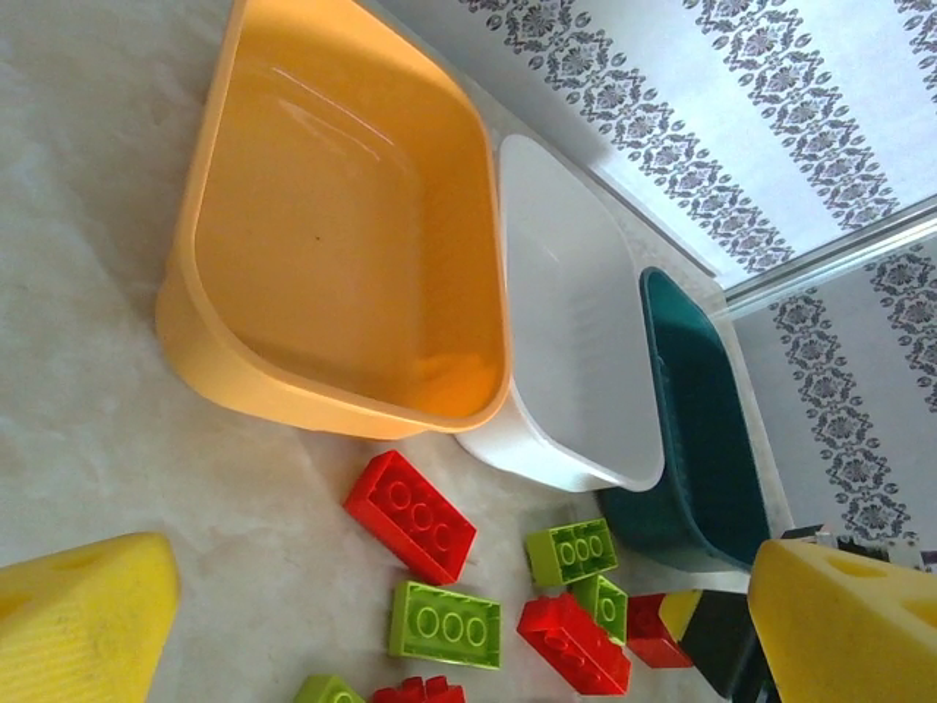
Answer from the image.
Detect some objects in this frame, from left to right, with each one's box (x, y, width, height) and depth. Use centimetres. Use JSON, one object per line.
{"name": "orange plastic bin", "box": [157, 0, 352, 439], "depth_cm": 32.2}
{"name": "red toy brick", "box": [344, 451, 133, 135], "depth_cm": 27.8}
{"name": "green toy brick", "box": [388, 581, 113, 88], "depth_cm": 27.2}
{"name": "white plastic bin", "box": [457, 135, 206, 357], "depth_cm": 43.8}
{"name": "red toy brick", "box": [517, 593, 114, 103], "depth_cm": 30.6}
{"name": "green toy brick", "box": [526, 518, 92, 69], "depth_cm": 34.9}
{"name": "green toy brick", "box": [570, 574, 58, 72], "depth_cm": 34.4}
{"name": "dark green plastic bin", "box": [597, 268, 172, 303], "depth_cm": 51.1}

